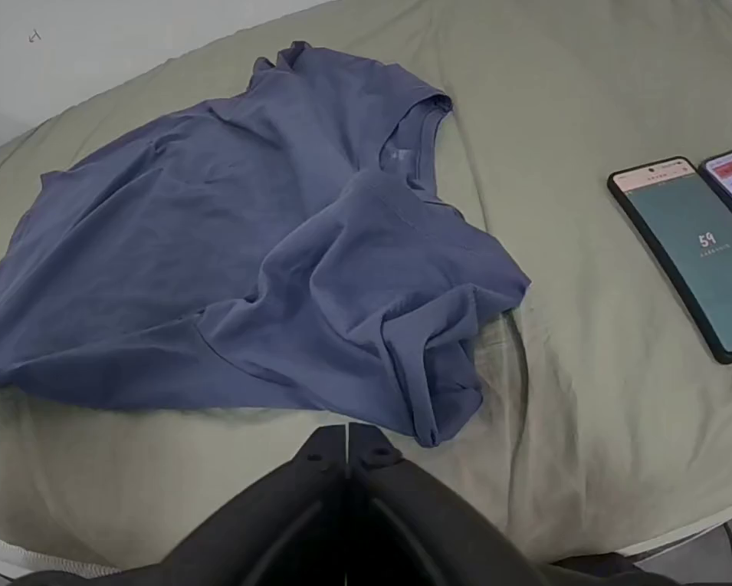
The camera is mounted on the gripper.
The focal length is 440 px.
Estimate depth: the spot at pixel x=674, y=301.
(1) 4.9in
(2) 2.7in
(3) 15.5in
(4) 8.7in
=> 4
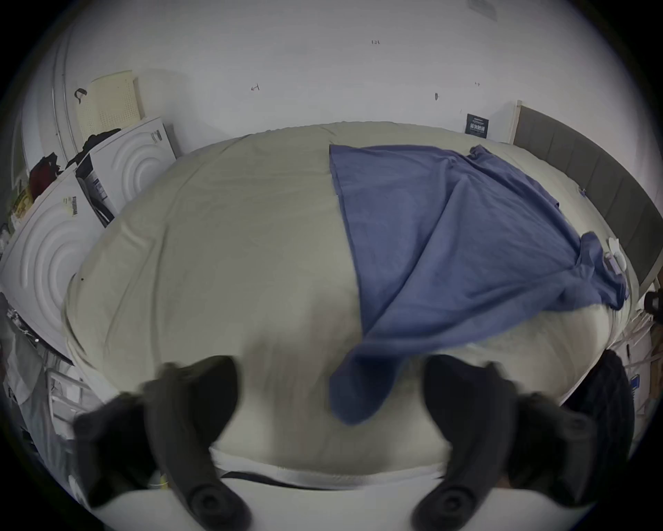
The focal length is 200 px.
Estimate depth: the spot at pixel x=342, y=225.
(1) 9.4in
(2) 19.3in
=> 1
